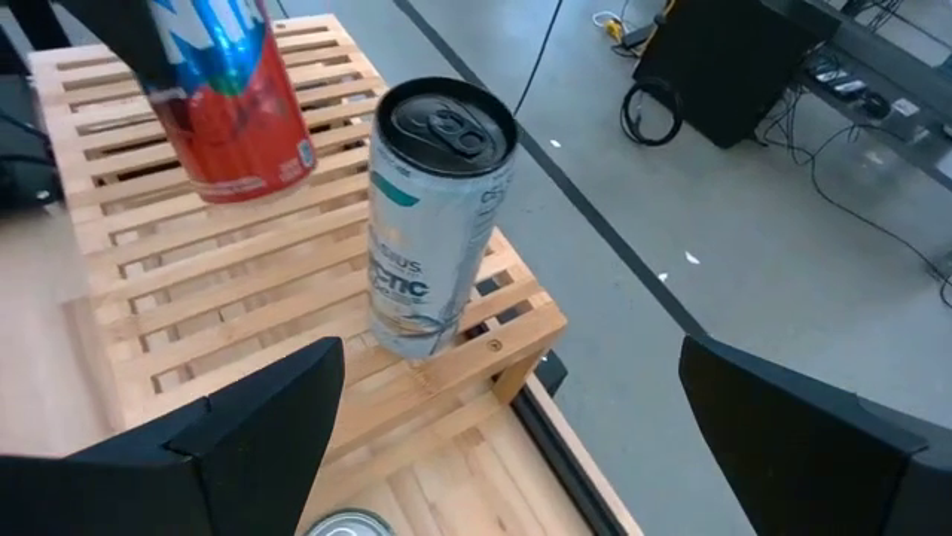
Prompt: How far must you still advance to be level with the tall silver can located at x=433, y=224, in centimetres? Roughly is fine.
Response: 8

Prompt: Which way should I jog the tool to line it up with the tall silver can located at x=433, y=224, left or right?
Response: left

